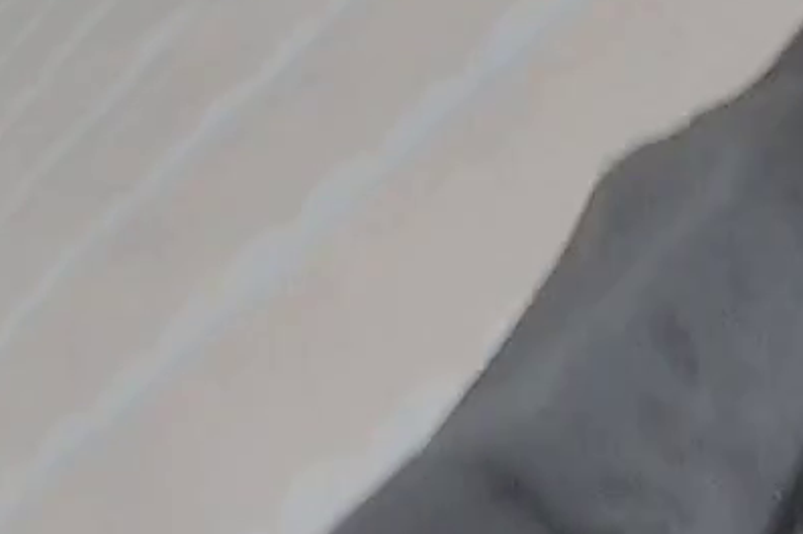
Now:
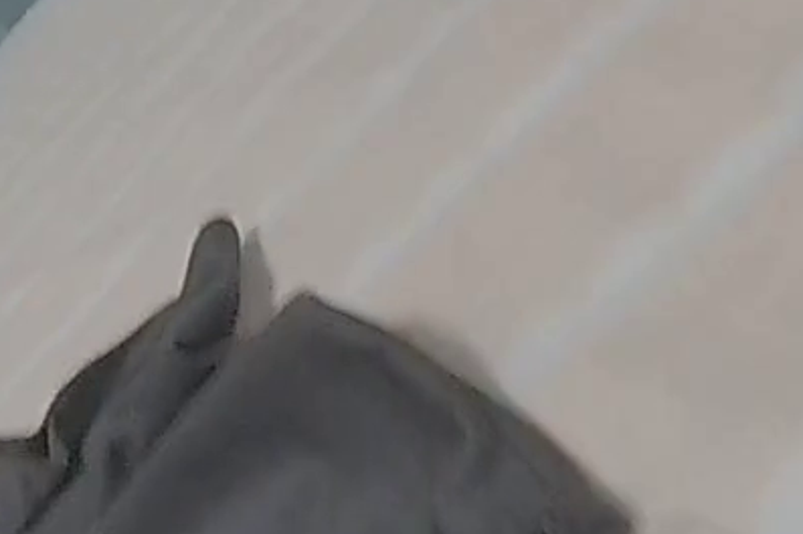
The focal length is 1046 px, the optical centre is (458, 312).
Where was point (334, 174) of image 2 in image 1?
out of view
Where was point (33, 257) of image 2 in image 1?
out of view
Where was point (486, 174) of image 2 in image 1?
out of view
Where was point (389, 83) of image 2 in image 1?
out of view
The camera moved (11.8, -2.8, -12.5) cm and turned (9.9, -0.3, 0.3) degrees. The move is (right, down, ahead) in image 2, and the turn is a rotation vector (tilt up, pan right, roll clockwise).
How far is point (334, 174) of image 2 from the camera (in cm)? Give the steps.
In image 1: out of view, so can't triangulate
Depth by eye ≈ 34.5 cm
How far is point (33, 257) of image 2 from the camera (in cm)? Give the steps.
In image 1: out of view, so can't triangulate
Depth by eye ≈ 53.5 cm
